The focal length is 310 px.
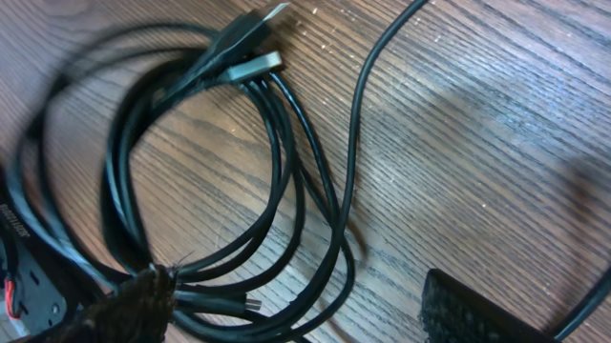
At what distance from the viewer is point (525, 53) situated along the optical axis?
0.421ft

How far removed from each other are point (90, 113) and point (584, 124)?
31.3 cm

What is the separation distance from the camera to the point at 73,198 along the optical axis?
27.2 centimetres

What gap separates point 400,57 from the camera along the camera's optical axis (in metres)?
0.149

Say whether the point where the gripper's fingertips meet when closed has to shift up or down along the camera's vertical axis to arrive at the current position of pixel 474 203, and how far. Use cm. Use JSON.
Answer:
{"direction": "up", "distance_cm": 1.9}

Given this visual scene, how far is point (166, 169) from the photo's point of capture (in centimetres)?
22.1

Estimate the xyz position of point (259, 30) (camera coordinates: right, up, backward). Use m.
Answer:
(-0.023, 0.075, -0.166)

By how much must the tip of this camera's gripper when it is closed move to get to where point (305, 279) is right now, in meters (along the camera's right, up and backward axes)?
(0.002, -0.030, -0.089)

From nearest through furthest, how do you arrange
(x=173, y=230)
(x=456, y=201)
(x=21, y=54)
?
(x=456, y=201) → (x=173, y=230) → (x=21, y=54)

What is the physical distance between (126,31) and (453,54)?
8.57 inches

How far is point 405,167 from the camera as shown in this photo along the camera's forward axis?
15.4 cm

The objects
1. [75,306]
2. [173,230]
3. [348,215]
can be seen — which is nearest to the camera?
[348,215]

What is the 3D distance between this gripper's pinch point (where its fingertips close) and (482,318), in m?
0.049

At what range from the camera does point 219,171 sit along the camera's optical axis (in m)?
0.201

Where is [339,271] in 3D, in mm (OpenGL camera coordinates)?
(21, -57, -174)

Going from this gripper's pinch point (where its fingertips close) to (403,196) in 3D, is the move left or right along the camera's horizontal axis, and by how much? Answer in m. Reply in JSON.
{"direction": "right", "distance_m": 0.051}

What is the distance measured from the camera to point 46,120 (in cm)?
27.5

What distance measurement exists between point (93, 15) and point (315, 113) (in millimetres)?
199

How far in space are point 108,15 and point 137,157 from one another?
10.8cm

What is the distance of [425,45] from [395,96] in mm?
26

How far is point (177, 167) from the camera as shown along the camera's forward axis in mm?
216

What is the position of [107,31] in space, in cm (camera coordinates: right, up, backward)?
(-14.7, 10.4, -23.0)

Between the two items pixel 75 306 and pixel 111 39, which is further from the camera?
pixel 75 306

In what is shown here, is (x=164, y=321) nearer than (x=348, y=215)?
Yes

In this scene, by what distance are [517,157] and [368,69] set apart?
0.258 ft

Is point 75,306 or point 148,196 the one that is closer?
point 148,196

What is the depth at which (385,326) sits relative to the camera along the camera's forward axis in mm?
167
